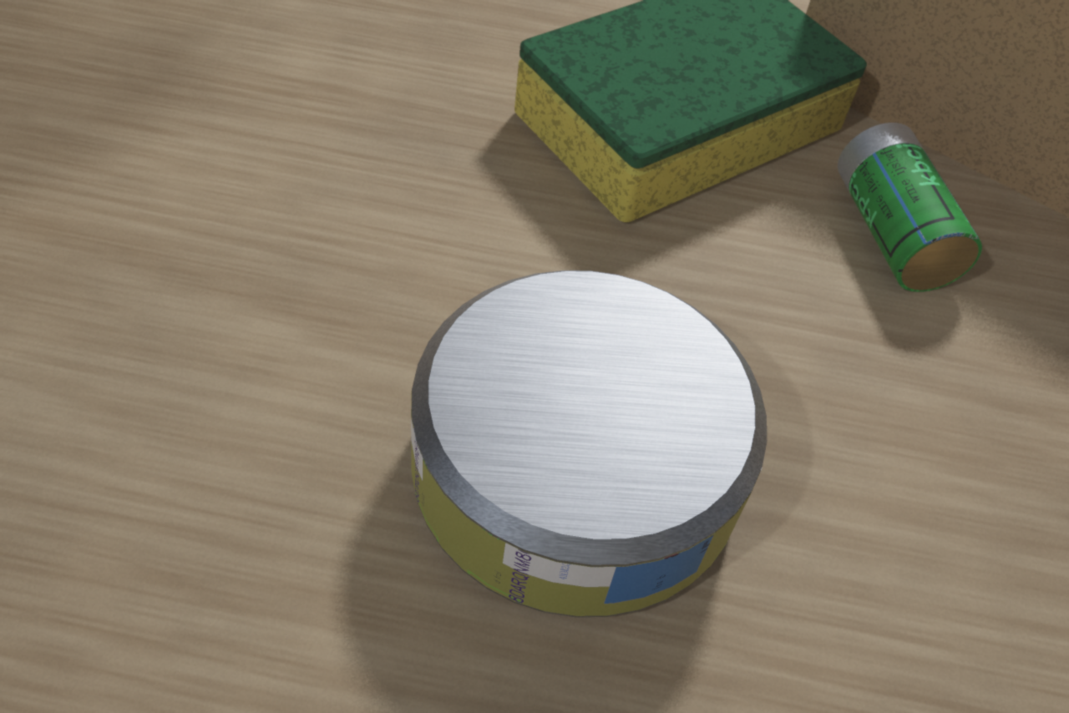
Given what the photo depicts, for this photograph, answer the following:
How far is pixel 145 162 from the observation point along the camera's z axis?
328 mm

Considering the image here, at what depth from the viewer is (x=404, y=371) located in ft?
0.940

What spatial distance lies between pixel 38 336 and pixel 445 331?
118 mm

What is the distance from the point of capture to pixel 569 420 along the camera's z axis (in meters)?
0.238

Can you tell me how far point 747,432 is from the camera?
0.241 meters

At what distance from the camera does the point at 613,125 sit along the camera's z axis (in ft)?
1.027

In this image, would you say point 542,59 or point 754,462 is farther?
point 542,59

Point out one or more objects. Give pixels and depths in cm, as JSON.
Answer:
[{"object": "can", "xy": [584, 442], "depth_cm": 23.5}, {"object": "sponge", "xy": [682, 94], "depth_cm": 32.5}]

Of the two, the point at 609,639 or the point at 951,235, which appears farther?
the point at 951,235

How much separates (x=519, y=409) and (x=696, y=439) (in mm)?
41

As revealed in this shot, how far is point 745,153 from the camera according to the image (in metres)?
0.339

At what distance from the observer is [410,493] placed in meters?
0.263

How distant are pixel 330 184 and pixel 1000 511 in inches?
8.58

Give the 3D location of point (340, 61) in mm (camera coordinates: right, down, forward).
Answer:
(-69, -105, 367)

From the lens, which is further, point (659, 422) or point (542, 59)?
point (542, 59)

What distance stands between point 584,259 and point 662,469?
0.103 meters

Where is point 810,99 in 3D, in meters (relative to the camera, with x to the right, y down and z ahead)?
(0.091, -0.084, 0.341)

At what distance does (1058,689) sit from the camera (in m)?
0.246
